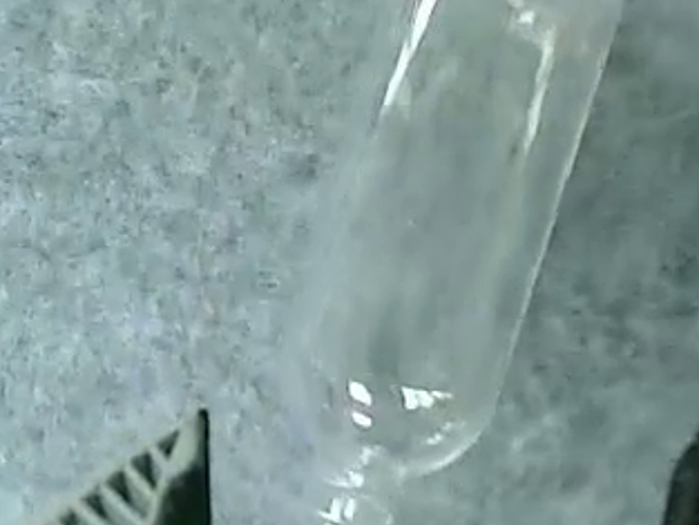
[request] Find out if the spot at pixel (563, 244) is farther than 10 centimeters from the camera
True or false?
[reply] True.
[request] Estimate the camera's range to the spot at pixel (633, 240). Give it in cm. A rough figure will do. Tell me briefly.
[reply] The z-distance from the camera to the spot at pixel (633, 240) is 21 centimeters.
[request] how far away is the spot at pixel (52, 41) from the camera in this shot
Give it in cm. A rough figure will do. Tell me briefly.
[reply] The camera is separated from the spot at pixel (52, 41) by 25 centimeters.
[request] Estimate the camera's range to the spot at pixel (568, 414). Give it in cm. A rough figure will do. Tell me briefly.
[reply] The spot at pixel (568, 414) appears at a camera distance of 22 centimeters.
